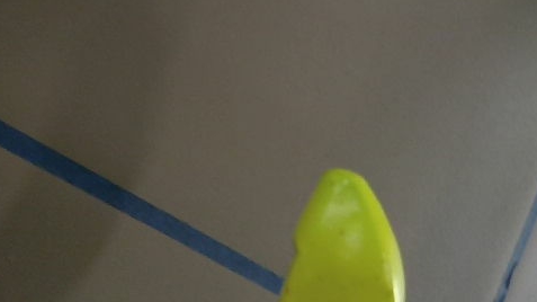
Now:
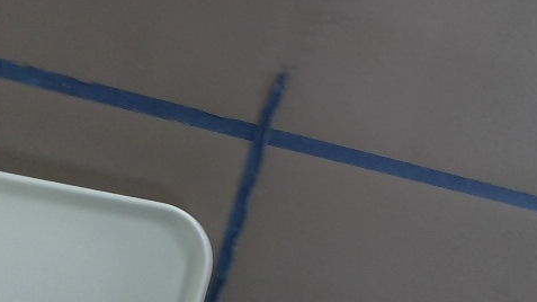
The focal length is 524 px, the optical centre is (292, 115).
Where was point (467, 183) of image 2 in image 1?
[153, 210]
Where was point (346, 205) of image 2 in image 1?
out of view
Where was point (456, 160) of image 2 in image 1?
[146, 178]
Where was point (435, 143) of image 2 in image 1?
[123, 148]
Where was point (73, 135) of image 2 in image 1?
out of view
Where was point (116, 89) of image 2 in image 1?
out of view
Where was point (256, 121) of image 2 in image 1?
out of view
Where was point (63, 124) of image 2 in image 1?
out of view
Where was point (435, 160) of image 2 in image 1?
[116, 169]
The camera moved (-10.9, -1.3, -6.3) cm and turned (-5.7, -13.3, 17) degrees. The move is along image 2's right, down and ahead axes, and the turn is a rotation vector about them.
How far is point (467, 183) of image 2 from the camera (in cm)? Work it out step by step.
Same point in image 1: (153, 210)
Lens distortion: small
With the camera's turn undone = (153, 210) rotated by (5.7, 13.3, -17) degrees = (302, 173)
Shift in x = 302 - 467 = -165 px
Pixels from centre = 302 - 292 = 10 px
Depth = (focal length · move right - pixels from centre · move ahead) / shift = (524 · (-10.9) - 10 · (-6.3)) / (-165) = (-5711.6 - (-63)) / (-165) = -5648.6 / (-165) = 34.2 cm
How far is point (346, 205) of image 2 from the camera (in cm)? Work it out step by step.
Same point in image 1: out of view, so can't triangulate
Depth ≈ 31.9 cm
